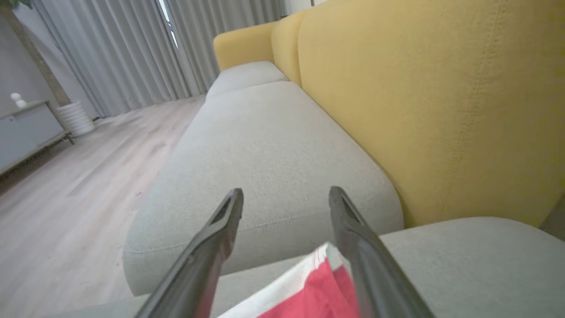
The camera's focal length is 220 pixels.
- camera-to-spot at column 104, row 43 minus camera-to-spot at column 60, row 236? No need to be exact.
- 164 centimeters.
- How much greater is the camera distance to the spot at column 47, row 69 than to the spot at column 368, row 196? No need to be exact.
- 173 centimeters.
- i need the depth for the spot at column 481, row 96
No need to be exact.
- 27 centimeters.
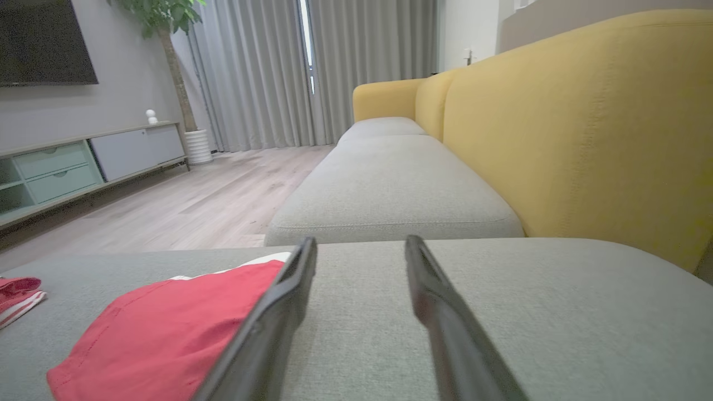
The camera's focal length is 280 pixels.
- How much greater is the camera distance to the spot at column 234, row 43 than to the spot at column 153, row 147? No need to be exact.
- 87 centimeters.
- i need the depth for the folded garment at pixel column 167, row 335
No need to be exact.
- 20 centimeters.
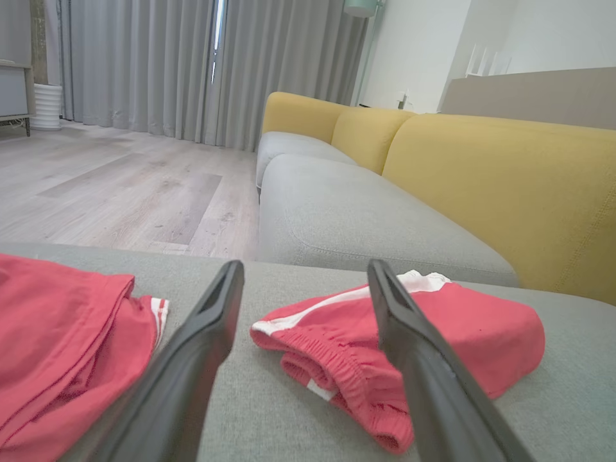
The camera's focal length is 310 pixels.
- How much greater is the camera distance to the spot at column 255, row 238 than to the grey sofa seat at pixel column 355, row 218? No need to be exact.
- 65 centimeters.
- i need the depth for the yellow backrest at pixel column 534, row 187
No need to be exact.
- 76 centimeters.
